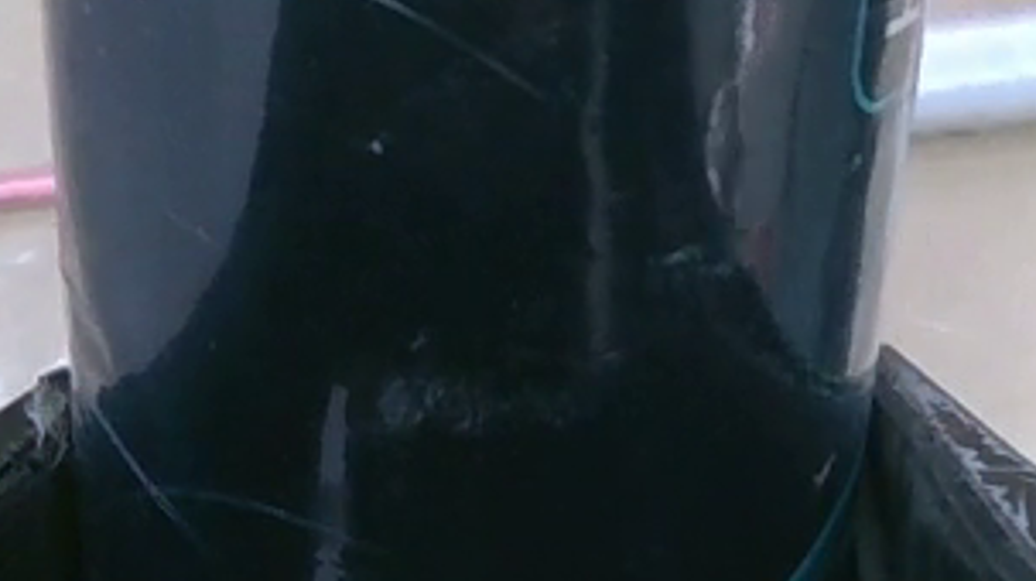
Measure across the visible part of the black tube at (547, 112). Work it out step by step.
Real size ≈ 5.6 cm
Edge pixels: (59, 112), (904, 112)
Size in pixels = 904 - 59 = 845 px
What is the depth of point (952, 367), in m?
0.326
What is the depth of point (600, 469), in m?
0.095
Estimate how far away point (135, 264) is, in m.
0.095
